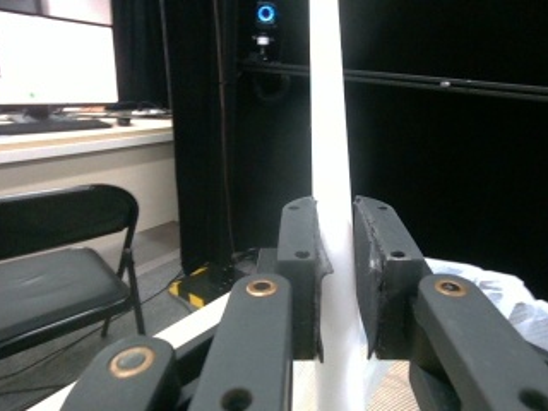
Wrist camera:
- I'd like the distance from the camera to the surface at [86, 237]. Give it in m.
= 1.00
- is the surface at [175, 250] behind the surface at [247, 88] depth-wise
Write 1 for yes and 0 for no.
= 1
- Tell me which of the surface at [475, 89] and the surface at [242, 124] is more distant from the lens.
= surface at [242, 124]
- Say whether the surface at [423, 35] is located less than 0.5 m from the camera that shot this. Write 1 for yes and 0 for no.
= 0
- distance camera the surface at [132, 278]
Give it in m.
= 1.17
- how far is the surface at [132, 278] from the surface at [247, 88] in real life
Give it in m.
= 0.95
